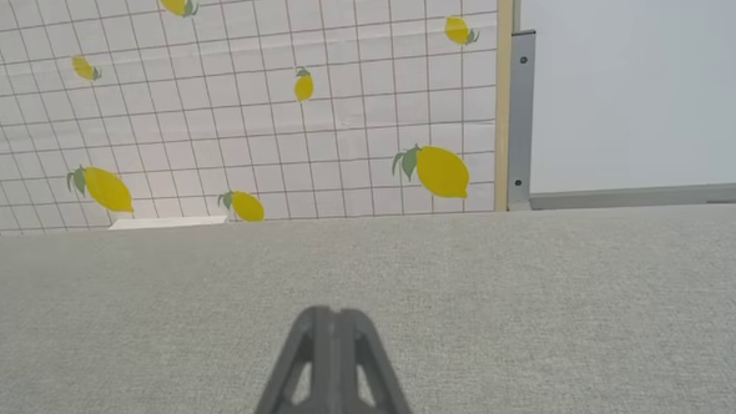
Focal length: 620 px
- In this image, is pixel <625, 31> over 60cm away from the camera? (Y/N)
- Y
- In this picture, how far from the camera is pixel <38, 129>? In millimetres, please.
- approximately 1040mm
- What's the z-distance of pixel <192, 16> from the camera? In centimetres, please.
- approximately 93.9cm
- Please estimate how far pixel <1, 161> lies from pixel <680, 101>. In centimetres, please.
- approximately 119.6cm
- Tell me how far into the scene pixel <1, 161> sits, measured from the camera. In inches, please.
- approximately 42.4in
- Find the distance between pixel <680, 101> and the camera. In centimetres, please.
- approximately 111.1cm
